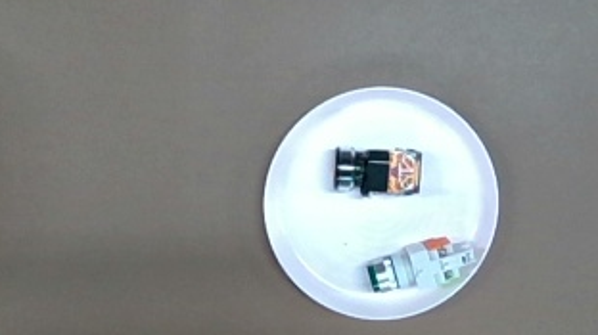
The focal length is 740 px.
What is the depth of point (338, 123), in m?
0.589
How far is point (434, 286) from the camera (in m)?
0.586
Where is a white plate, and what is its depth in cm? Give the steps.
Location: (324, 232)
Opposite edges: (265, 203), (497, 203)
Size in the image = 497 - 265 = 232 px
True size ≈ 18.4 cm
Depth = focal length * true size / size in the image = 740 * 18.4 / 232 = 58.7 cm
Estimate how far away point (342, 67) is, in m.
0.591
